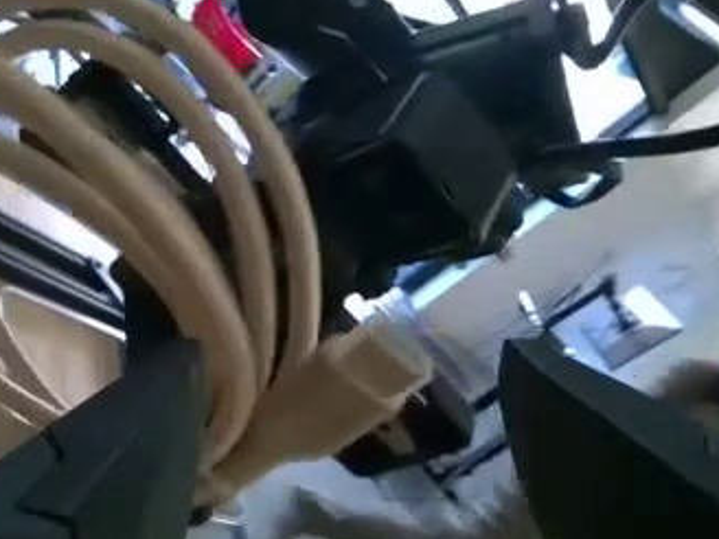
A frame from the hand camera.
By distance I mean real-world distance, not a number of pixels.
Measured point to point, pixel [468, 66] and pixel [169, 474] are 23.9 cm apart.
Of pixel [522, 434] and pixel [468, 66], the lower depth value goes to pixel [522, 434].
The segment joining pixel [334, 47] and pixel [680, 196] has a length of 563.8 cm.
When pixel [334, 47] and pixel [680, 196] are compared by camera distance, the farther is pixel [680, 196].
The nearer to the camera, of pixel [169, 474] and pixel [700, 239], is pixel [169, 474].
